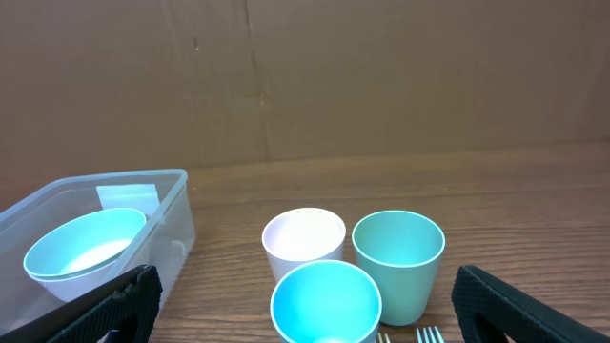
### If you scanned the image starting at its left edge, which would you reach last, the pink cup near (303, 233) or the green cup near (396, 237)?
the green cup

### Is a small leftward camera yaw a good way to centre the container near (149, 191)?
yes

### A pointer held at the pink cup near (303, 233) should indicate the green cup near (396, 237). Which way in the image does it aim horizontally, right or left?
right

